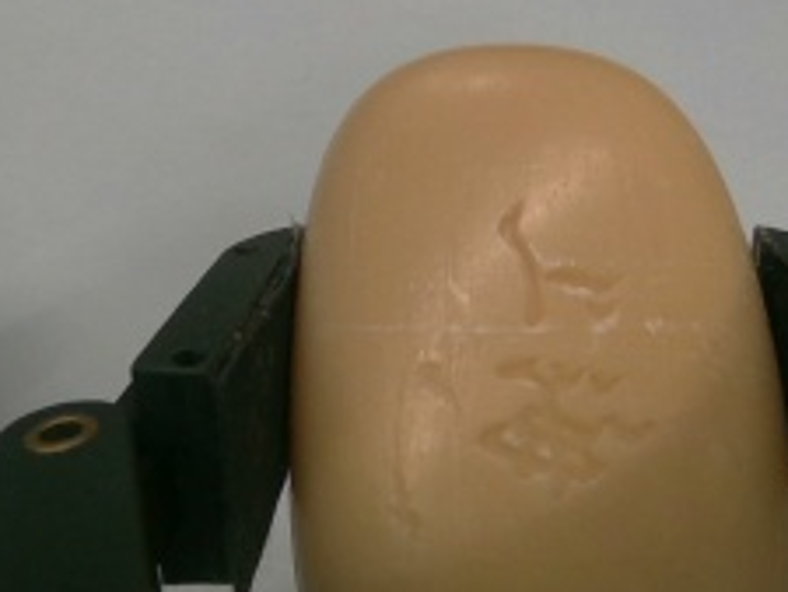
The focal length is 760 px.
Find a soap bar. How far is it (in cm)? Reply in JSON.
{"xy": [544, 474], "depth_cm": 7.2}
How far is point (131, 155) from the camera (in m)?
0.228
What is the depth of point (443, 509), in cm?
7.2
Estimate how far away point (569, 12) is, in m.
0.273
